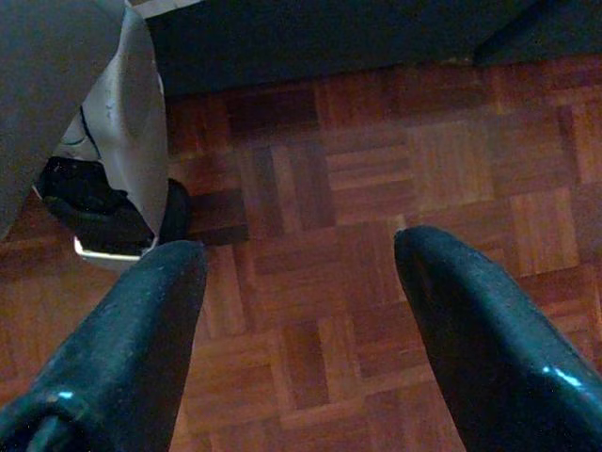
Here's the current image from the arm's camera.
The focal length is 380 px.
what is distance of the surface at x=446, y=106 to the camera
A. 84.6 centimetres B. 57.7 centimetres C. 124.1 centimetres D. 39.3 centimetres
B
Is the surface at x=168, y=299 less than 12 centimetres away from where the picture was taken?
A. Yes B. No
A
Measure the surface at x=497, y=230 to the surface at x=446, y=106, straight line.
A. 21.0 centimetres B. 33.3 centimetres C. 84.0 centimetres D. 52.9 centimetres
A
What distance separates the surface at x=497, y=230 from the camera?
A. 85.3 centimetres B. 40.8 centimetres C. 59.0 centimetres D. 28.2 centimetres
C
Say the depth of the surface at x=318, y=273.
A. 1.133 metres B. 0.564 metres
B
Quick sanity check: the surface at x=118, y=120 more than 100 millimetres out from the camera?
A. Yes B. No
A
